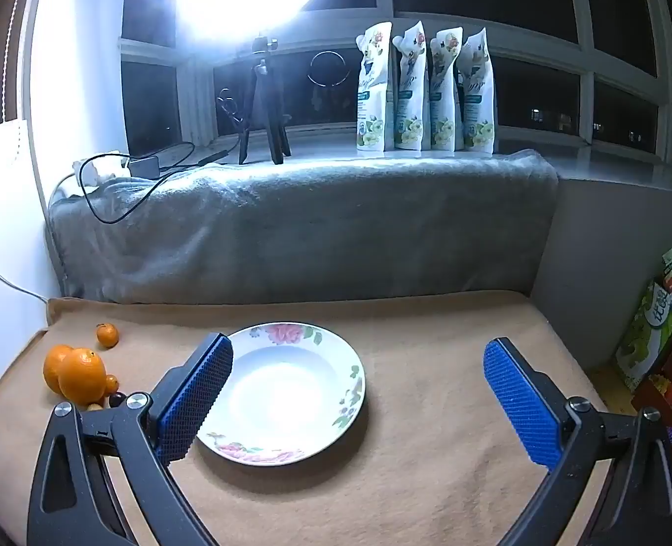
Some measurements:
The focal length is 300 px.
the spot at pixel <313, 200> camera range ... 13.2 in
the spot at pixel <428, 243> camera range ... 14.0 in
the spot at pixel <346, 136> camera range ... 37.7 in
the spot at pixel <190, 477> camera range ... 8.1 in
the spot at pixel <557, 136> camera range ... 35.2 in
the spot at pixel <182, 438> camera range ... 2.8 in
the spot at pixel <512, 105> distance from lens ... 34.9 in
